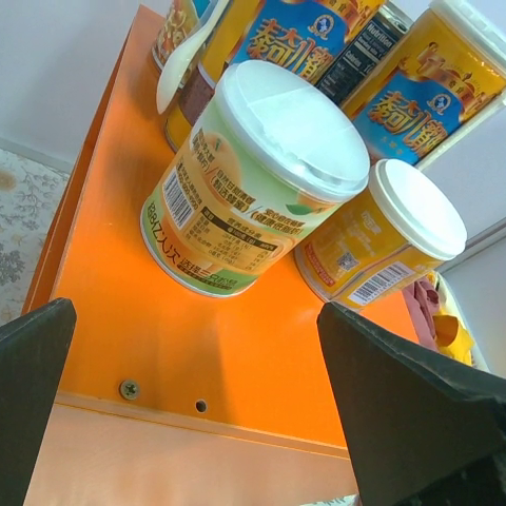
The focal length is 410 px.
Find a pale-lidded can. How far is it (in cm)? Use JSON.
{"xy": [258, 174], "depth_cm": 15.1}
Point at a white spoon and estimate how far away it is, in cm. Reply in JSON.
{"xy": [183, 53], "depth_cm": 23.0}
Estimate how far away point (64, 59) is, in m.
0.56
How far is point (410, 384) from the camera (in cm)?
8.1
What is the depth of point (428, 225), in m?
0.20
